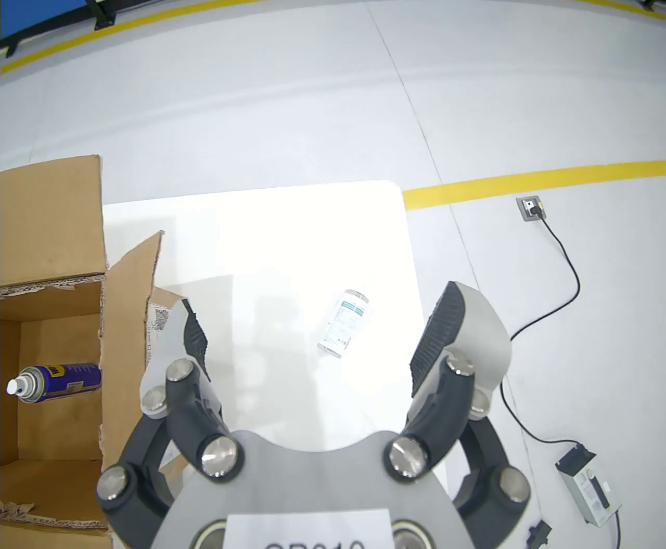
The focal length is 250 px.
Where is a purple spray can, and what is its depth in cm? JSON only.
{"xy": [70, 380], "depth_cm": 31.6}
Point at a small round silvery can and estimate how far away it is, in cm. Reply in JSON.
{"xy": [352, 305], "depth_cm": 35.0}
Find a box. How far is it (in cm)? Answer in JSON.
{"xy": [65, 308], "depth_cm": 32.6}
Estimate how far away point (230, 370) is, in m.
0.364
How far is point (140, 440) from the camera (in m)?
0.069
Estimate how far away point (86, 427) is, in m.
0.337
